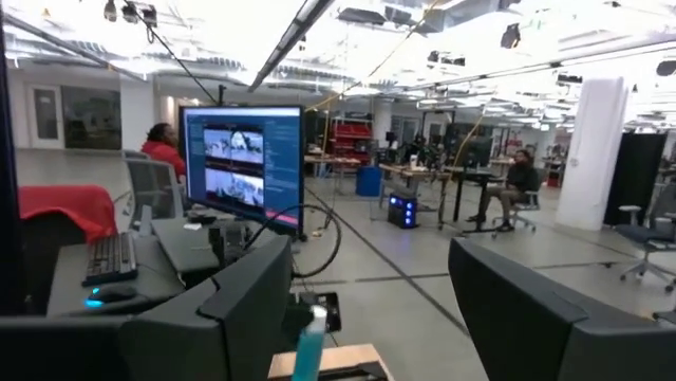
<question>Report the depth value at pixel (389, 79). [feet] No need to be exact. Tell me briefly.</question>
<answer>Close to 19 feet.</answer>
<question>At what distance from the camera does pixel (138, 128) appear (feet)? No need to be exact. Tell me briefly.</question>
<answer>Looks like 17 feet.</answer>
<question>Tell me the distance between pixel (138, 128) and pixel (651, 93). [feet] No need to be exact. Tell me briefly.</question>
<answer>~26 feet</answer>
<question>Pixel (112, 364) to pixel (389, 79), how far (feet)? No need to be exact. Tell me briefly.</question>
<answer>Close to 20 feet.</answer>
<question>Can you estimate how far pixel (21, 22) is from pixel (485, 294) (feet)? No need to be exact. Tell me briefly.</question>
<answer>~19 feet</answer>
